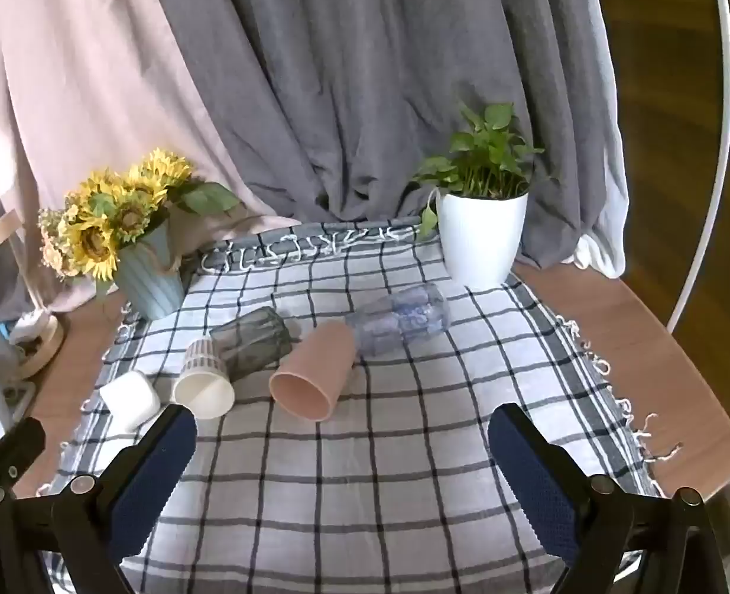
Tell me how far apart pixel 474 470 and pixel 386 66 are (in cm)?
53.6

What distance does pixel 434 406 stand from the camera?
1.271 ft

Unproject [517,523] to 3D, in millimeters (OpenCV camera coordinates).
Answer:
(142, 204, 263)

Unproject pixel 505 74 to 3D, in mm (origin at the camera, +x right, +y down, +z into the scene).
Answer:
(216, -333, 443)

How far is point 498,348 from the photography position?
0.443 meters

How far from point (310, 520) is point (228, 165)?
24.03 inches

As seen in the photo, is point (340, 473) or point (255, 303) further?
point (255, 303)

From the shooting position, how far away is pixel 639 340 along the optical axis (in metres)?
0.418

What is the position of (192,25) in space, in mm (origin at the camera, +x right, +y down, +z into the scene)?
(-267, -442, 415)

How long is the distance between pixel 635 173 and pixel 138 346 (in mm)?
852

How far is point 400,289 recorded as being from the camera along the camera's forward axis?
564 mm

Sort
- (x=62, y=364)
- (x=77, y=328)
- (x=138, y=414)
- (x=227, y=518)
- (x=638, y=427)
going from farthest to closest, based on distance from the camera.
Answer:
(x=77, y=328) > (x=62, y=364) > (x=138, y=414) > (x=638, y=427) > (x=227, y=518)

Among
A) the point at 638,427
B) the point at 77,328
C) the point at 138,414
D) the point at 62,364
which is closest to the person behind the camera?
the point at 638,427

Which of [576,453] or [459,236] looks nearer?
[576,453]

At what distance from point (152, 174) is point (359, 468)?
0.498m

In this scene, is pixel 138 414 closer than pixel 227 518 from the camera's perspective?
No

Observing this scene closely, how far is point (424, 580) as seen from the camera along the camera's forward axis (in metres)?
0.235

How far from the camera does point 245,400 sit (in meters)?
0.414

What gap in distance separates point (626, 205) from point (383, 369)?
0.480 meters

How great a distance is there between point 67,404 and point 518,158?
0.814 m

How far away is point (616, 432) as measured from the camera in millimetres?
312

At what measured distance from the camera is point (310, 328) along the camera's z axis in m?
0.511

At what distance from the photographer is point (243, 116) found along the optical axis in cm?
51.4
